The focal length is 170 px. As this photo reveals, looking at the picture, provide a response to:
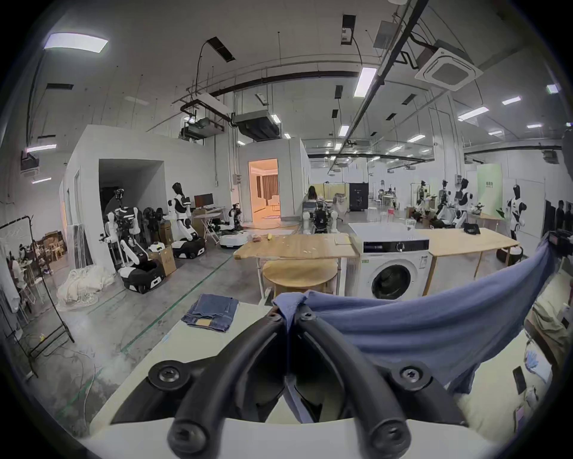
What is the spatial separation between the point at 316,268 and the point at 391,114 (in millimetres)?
9328

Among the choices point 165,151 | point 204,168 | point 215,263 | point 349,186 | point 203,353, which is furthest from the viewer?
point 349,186

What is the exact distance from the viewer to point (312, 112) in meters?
7.102

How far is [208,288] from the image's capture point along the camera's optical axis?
2068mm

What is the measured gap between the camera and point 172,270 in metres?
2.455

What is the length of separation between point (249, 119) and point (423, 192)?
20.732 feet

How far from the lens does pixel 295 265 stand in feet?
5.721

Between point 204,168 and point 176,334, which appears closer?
point 176,334

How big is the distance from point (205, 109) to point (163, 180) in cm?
244.7

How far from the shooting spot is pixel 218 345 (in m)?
0.598

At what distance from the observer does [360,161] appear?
283.01 inches

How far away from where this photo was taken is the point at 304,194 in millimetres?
6277

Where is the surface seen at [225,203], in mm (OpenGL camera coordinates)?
(-2123, 934, -5611)

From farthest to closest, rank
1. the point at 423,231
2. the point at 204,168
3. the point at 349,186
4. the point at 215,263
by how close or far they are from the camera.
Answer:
the point at 349,186 > the point at 204,168 > the point at 215,263 > the point at 423,231

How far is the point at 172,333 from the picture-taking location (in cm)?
62.1

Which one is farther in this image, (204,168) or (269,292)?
(204,168)

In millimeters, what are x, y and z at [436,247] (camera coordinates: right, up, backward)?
(1237, -148, -1047)

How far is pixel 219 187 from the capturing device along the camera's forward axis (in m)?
5.525

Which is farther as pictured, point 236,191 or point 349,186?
point 349,186

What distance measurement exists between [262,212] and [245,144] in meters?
2.844

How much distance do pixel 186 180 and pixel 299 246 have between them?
460.8cm

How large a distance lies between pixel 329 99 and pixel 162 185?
717.1 cm

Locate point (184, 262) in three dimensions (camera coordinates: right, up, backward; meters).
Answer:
(-1.989, -0.637, -2.885)
